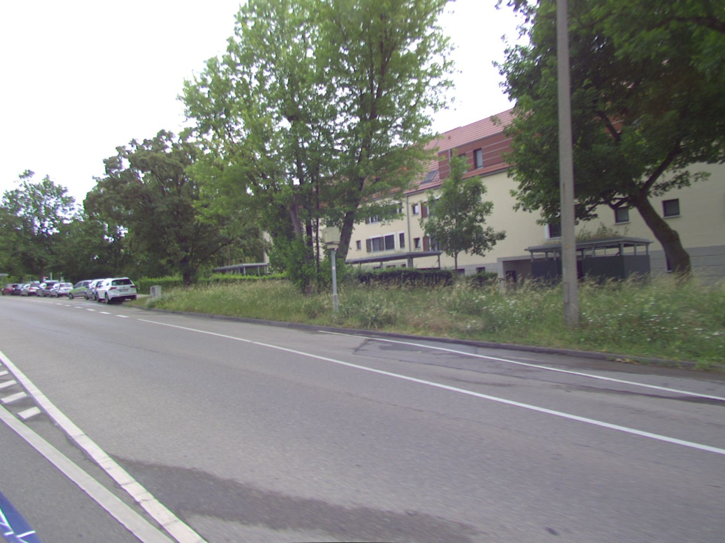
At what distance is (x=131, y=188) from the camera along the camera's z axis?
81.7 ft

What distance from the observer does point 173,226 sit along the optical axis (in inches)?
1084

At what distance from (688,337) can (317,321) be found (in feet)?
29.4

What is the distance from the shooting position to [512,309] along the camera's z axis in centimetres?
1141

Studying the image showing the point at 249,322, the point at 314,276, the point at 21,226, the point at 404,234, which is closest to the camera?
the point at 249,322

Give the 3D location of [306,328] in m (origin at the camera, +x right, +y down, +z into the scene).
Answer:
(-1.66, 1.67, 13.50)

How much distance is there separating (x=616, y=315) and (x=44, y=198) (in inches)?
2736

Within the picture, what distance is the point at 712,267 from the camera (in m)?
23.1

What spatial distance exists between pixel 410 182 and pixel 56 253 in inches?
2305

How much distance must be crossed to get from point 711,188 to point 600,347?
2011 cm

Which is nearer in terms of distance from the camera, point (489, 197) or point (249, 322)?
point (249, 322)

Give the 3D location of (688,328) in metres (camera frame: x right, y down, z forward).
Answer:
(5.70, 0.97, 8.10)

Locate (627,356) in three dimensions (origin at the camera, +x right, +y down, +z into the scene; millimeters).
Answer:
(4532, 1416, 7909)

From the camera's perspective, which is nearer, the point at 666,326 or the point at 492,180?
the point at 666,326

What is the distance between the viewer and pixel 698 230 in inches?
923

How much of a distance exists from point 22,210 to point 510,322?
72.3 m

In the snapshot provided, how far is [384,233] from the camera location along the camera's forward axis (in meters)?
43.5

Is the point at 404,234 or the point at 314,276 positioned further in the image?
the point at 404,234

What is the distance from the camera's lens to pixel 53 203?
61809 mm

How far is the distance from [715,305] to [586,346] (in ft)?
12.1

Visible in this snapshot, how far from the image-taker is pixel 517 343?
9255 millimetres

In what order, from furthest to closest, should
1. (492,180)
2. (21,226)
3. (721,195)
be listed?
1. (21,226)
2. (492,180)
3. (721,195)

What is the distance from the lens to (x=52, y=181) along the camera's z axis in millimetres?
61763
